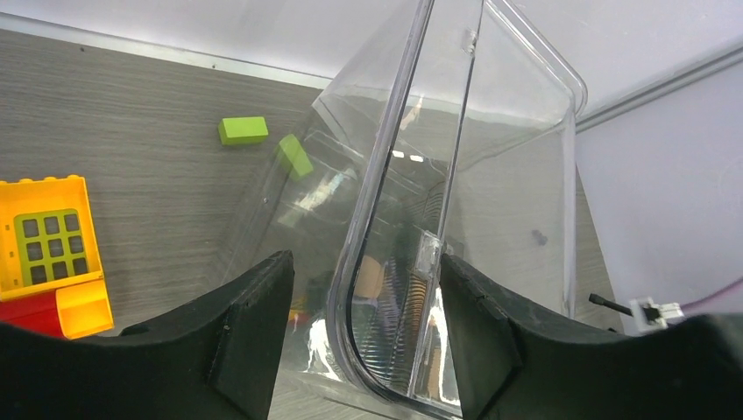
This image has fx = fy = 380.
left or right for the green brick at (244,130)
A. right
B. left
B
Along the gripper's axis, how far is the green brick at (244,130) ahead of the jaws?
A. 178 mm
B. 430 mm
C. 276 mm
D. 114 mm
C
